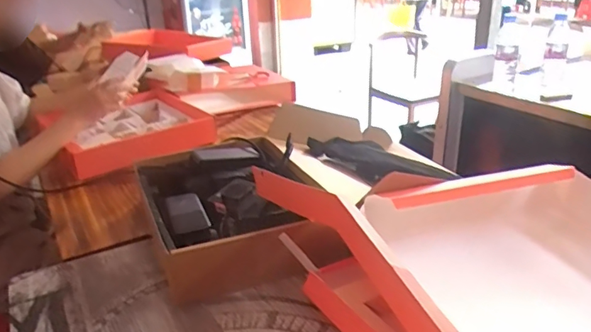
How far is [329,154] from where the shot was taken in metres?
0.981

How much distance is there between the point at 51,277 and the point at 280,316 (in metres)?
0.355

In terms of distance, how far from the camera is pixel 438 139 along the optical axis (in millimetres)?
1472

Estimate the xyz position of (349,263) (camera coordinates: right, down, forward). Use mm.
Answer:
(72, 129, 666)

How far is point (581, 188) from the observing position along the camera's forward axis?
755 millimetres

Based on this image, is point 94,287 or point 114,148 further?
point 114,148

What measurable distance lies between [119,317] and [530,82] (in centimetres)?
113.2

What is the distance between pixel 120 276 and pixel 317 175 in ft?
1.193

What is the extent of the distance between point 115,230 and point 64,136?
348 millimetres

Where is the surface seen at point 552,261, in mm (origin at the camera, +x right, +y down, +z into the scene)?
(333, 124, 648)

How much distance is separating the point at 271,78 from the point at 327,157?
713 millimetres

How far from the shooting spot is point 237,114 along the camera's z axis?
1.496 metres

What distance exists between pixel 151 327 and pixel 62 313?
0.128 metres

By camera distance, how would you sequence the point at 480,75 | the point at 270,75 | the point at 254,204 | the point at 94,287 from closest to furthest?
the point at 94,287 < the point at 254,204 < the point at 480,75 < the point at 270,75

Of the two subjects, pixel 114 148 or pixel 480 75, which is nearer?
pixel 114 148

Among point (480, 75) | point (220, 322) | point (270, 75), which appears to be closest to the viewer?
point (220, 322)

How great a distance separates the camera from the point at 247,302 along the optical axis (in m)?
0.666

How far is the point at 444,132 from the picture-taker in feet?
4.800

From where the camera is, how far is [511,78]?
1.297m

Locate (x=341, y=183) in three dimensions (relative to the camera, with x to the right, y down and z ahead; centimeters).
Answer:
(8.1, 3.2, 89.4)

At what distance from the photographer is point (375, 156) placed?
991 millimetres

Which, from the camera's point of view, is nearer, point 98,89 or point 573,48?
point 98,89

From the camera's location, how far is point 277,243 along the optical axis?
70.0cm
